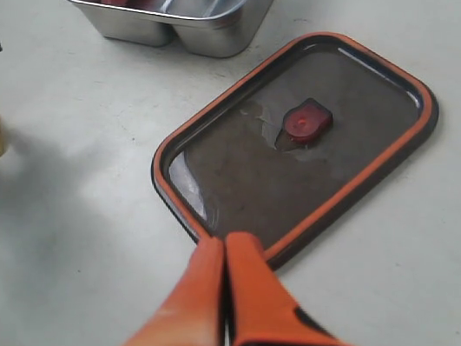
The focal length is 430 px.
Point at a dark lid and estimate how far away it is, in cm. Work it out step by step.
Position in the image: (278, 157)
Edge pixels: (189, 230), (390, 64)
Size in the image = √((390 − 189)² + (230 − 64)²) = 261 px
Physical size ≈ 21.6 cm
Depth = focal length × physical size / size in the image = 430 × 21.6 / 261 = 35.6 cm
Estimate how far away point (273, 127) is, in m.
0.372
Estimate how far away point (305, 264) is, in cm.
30.5
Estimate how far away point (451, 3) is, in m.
0.396
